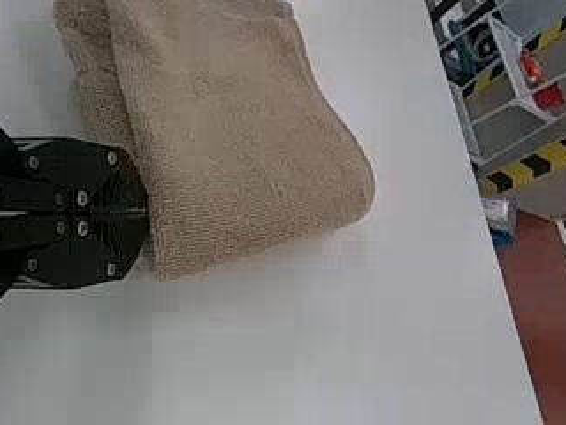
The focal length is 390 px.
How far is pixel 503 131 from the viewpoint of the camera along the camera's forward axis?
2088 mm

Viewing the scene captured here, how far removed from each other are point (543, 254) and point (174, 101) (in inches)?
105.76

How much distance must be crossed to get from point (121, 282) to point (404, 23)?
0.504 metres

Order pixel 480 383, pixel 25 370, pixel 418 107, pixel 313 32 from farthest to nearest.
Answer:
pixel 418 107, pixel 313 32, pixel 480 383, pixel 25 370

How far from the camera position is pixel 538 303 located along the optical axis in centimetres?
206.3

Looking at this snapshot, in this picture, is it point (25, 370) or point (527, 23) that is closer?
point (25, 370)

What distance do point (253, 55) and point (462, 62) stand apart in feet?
8.478

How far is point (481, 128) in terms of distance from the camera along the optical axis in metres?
2.195

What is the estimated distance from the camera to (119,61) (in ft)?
0.740

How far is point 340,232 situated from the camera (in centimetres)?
31.2

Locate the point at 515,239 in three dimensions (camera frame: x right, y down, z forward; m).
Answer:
(1.334, 0.158, 2.209)

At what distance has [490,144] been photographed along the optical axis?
214.5 centimetres

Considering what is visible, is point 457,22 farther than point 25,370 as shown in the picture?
Yes

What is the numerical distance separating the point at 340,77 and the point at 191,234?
26.3cm

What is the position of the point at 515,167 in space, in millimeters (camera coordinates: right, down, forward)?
(1224, -238, 2026)

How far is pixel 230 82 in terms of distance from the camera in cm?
27.9

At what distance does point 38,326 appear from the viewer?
0.598 feet

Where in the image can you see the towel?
(243, 140)
